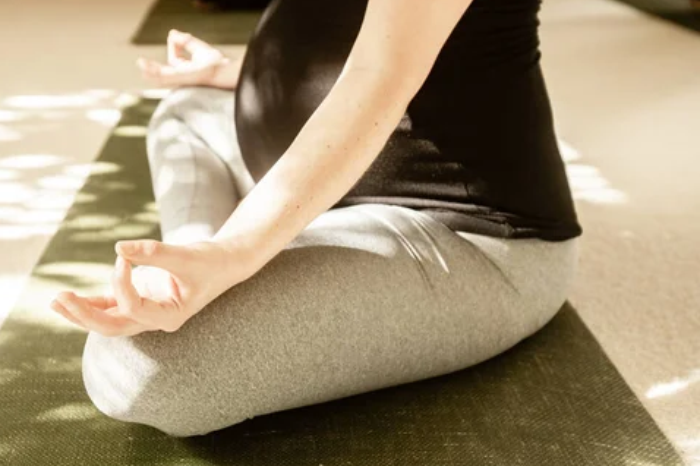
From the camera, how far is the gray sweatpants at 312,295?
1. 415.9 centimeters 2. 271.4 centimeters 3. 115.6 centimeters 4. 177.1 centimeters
4. 177.1 centimeters

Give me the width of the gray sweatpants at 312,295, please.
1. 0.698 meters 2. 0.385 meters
2. 0.385 meters

